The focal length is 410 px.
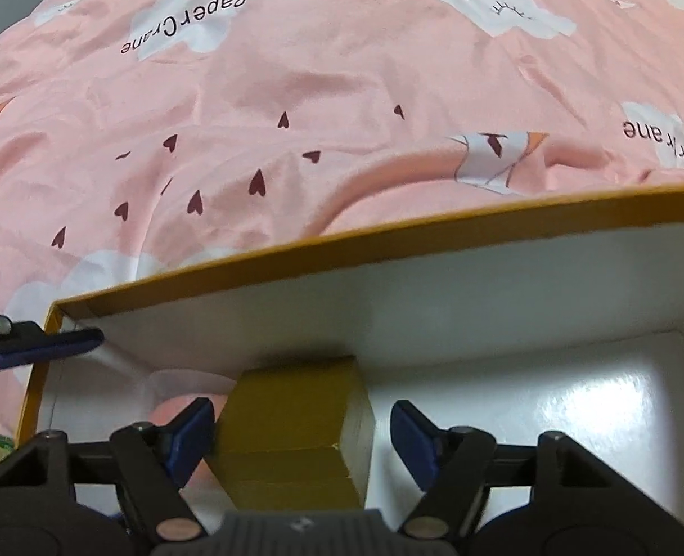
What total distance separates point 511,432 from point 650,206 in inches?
4.97

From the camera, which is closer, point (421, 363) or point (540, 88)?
point (421, 363)

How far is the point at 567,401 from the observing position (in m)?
0.180

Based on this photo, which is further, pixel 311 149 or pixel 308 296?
pixel 311 149

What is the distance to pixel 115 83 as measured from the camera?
36.5cm

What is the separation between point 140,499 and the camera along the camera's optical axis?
0.057 meters

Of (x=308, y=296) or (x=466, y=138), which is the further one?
(x=466, y=138)

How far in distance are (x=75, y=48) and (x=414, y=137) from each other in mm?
452

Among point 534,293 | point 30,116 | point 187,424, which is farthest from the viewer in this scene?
point 30,116

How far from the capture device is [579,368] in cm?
18.4

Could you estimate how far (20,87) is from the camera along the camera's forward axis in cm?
37.5

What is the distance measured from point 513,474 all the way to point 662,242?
0.096m

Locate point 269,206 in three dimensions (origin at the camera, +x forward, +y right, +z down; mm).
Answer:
(238, -41, -42)

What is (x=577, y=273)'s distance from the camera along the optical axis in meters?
0.132

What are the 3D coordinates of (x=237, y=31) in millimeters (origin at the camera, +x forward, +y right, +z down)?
(348, -95, -240)

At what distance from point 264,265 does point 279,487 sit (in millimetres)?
73

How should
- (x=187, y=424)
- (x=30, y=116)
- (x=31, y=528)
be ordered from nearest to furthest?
1. (x=31, y=528)
2. (x=187, y=424)
3. (x=30, y=116)

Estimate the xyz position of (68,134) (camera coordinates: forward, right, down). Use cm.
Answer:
(30.1, -23.7, -13.3)

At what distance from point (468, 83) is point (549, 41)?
0.561ft

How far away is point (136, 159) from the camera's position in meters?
0.275

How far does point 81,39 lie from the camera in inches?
15.99

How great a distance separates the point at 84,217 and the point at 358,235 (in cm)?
21.1

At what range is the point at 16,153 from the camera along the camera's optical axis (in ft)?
0.943
